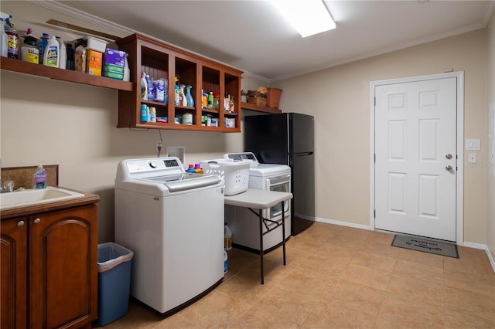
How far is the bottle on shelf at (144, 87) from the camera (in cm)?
228.1
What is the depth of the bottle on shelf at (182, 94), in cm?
260.5
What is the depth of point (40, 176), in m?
1.864
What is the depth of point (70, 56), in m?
1.973
